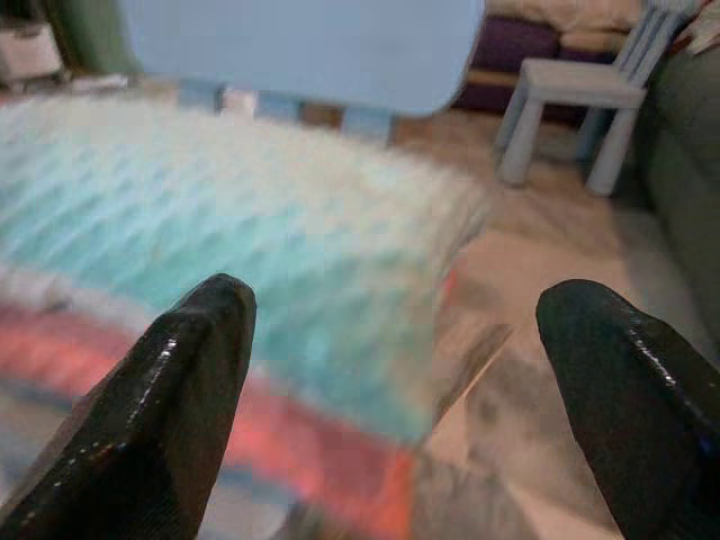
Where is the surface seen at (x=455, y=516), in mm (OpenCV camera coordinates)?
(121, 327, 596)

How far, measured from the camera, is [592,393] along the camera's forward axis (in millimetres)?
83

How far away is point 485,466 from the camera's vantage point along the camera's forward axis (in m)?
0.659

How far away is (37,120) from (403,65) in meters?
0.269

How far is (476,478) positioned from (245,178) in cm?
56.9

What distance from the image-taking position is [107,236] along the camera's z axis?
0.767 feet

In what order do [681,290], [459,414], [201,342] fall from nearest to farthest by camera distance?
[201,342] → [459,414] → [681,290]

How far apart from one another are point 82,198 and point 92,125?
7.3 cm

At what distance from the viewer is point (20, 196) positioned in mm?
258

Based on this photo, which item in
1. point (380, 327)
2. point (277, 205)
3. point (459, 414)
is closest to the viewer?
point (380, 327)

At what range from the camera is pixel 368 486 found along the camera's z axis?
0.253 m

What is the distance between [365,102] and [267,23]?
0.111 meters

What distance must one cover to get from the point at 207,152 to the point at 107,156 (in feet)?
0.189

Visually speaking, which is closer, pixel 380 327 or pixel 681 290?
pixel 380 327

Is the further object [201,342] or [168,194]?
[168,194]

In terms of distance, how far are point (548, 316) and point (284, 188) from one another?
0.175 metres

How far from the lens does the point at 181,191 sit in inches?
9.59

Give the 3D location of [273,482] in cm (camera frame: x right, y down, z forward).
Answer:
(-4.8, 11.9, 25.0)

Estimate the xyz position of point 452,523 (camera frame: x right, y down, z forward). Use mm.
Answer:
(117, 332, 589)

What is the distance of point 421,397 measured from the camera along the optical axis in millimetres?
184

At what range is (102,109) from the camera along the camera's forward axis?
1.043 ft

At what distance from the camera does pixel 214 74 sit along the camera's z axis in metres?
0.441

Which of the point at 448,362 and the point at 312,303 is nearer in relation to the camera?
the point at 312,303
